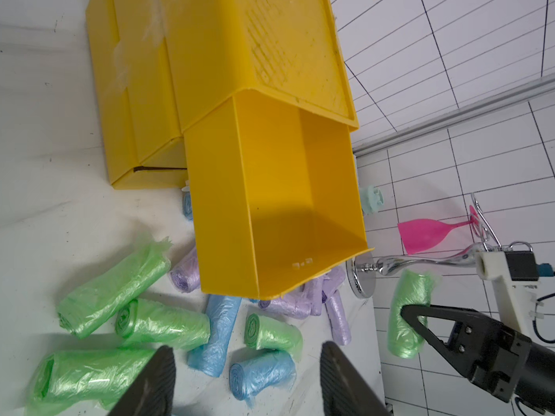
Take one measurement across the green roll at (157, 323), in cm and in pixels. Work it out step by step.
Physical span: about 10.7 cm
Edges: (116, 320), (210, 327)
Span in the image = sqrt((210 - 116)^2 + (327 - 320)^2) = 94 px
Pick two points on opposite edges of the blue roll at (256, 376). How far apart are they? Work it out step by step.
Physical span: about 10.4 cm
Edges: (231, 391), (291, 358)
Span in the image = sqrt((291 - 231)^2 + (391 - 358)^2) = 68 px
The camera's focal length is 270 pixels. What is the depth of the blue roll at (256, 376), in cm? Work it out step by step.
Distance = focal length * physical span / span in the image = 270 * 10.4 / 68 = 41.3 cm
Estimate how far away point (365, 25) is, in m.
0.517
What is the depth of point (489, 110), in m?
0.692
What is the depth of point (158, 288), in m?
0.326
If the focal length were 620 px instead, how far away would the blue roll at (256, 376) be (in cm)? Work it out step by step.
Distance = focal length * physical span / span in the image = 620 * 10.4 / 68 = 94.8 cm
